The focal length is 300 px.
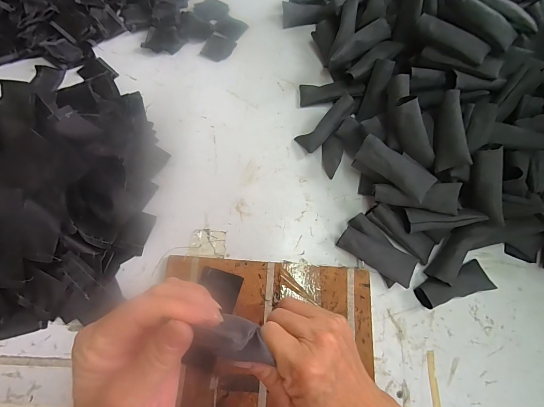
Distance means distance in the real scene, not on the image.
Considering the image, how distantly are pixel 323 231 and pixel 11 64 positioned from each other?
23.24 inches

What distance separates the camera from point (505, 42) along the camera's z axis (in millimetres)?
396

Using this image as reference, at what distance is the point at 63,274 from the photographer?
359mm

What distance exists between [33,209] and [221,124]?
279 millimetres

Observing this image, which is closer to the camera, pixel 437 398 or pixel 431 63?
pixel 437 398

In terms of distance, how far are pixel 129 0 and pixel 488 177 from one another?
0.668m

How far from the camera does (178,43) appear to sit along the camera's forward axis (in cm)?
53.8

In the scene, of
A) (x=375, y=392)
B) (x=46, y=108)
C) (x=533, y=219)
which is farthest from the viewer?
(x=533, y=219)

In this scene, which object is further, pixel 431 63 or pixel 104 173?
pixel 431 63

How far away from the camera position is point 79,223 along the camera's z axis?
0.385m

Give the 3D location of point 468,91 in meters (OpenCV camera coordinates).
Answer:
(0.270, -0.154, 0.407)

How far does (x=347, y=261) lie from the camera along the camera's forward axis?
0.420m

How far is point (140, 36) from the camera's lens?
0.538m

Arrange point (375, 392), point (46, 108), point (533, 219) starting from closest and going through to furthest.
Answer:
point (375, 392), point (46, 108), point (533, 219)

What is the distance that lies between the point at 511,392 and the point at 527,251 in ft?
0.613

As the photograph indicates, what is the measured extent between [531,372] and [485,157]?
283mm

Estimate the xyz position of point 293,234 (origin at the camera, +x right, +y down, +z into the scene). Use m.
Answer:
(0.031, 0.045, 0.430)

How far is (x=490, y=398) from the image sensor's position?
367 millimetres

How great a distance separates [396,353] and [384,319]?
41mm

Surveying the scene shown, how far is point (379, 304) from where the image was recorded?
402mm

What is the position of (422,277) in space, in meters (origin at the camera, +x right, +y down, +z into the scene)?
(0.212, 0.104, 0.418)

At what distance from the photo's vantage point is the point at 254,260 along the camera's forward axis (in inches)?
16.00

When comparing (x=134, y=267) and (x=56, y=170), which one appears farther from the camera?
(x=134, y=267)
